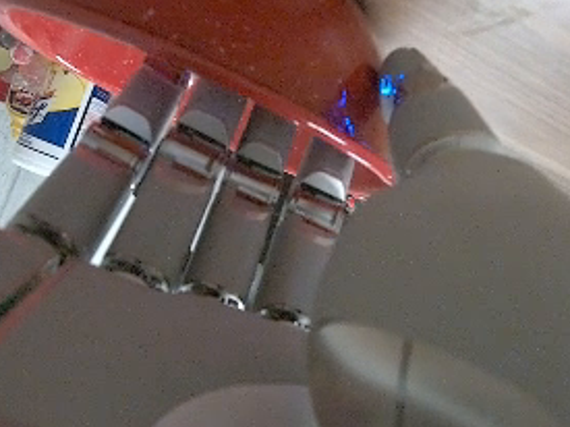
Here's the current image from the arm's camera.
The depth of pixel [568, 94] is 16.8 centimeters.
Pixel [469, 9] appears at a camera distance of 14.2 centimeters.
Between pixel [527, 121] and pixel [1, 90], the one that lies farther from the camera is pixel [1, 90].
